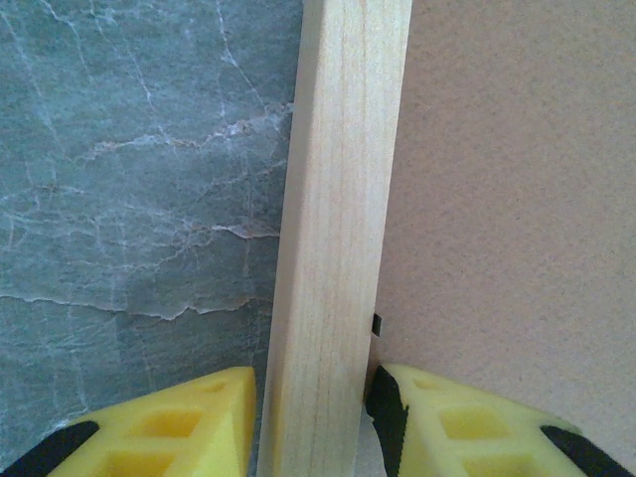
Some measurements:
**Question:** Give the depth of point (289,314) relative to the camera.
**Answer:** 0.090m

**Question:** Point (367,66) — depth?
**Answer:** 0.089m

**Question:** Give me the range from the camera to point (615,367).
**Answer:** 0.137m

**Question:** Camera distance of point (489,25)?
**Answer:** 0.112m

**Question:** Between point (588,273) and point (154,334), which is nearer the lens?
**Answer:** Point (154,334)

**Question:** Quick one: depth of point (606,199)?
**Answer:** 0.129m

